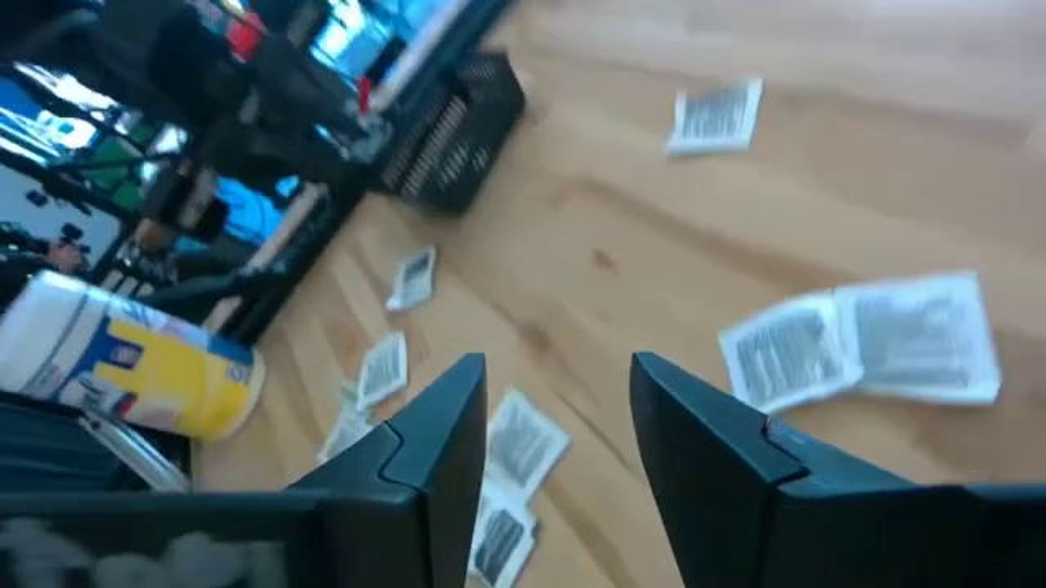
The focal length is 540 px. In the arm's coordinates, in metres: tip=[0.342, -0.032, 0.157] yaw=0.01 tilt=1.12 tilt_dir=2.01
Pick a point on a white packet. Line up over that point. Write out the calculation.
White packet: at (716, 115)
Where the gripper would land: (819, 513)
Offset right in the picture ~ 0.010 m (measured in the arm's xy plane; from this camera angle, the point appears left of the landing spot)
Offset up in the picture ~ 0.239 m
Picture right, in the arm's axes = (cos(yaw), sin(yaw)) = (cos(0.01), sin(0.01)) = (1.000, 0.010)
Picture up, in the arm's axes = (-sin(yaw), cos(yaw)) = (-0.010, 1.000)
Move = offset right * picture right + offset up * picture up = 0.010 * (1.000, 0.010) + 0.239 * (-0.010, 1.000) = (0.008, 0.239) m
Goal = tip + move = (0.342, -0.032) + (0.008, 0.239) = (0.350, 0.207) m
Length of the move = sqrt(0.008**2 + 0.239**2) = 0.239 m
Lined up already (within 0.02 m)? 0.239 >= 0.02, so no
